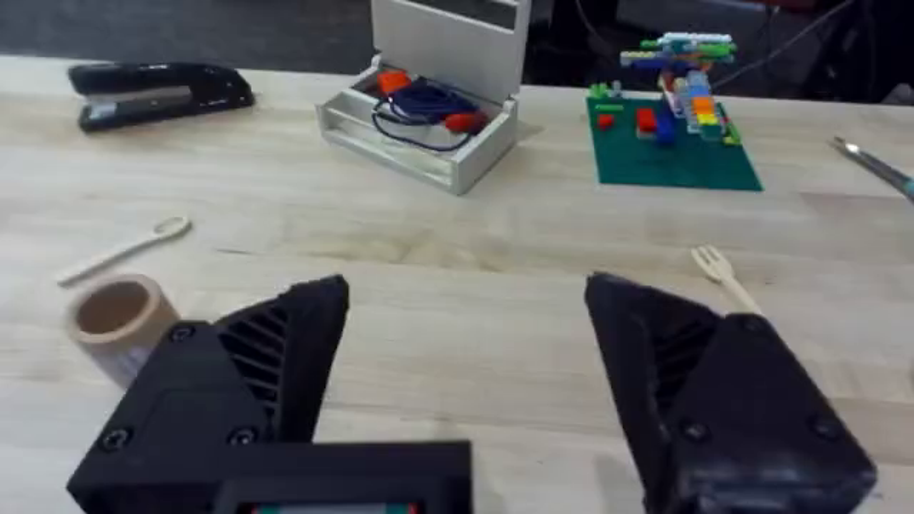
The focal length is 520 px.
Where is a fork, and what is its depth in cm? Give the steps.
Pixel: (720, 274)
Edges: (697, 247), (763, 313)
Span in the image = sqrt((763 - 697)^2 + (313 - 247)^2) = 93 px
Actual span ≈ 7.5 cm
Depth = focal length * actual span / span in the image = 520 * 7.5 / 93 = 41.9 cm
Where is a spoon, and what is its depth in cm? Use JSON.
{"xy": [122, 250], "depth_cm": 45.2}
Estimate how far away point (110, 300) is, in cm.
36.2
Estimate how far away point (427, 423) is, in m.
0.35
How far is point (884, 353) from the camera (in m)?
0.39
